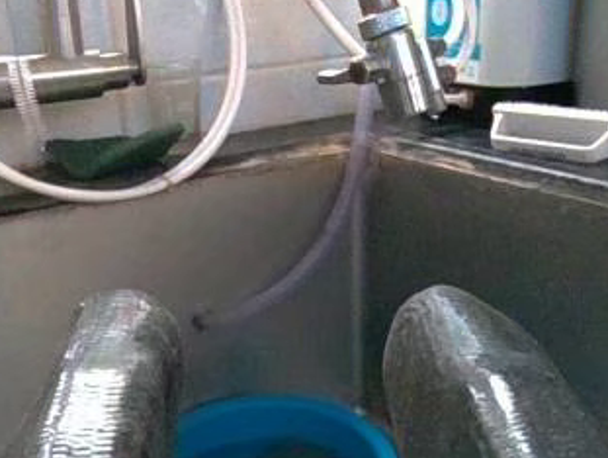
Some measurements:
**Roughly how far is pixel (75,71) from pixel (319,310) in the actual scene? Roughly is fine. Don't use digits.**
Twenty-four centimetres.

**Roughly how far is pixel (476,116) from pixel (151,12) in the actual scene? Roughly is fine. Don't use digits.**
Twenty-four centimetres.

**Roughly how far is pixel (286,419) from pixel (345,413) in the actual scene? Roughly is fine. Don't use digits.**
Four centimetres.

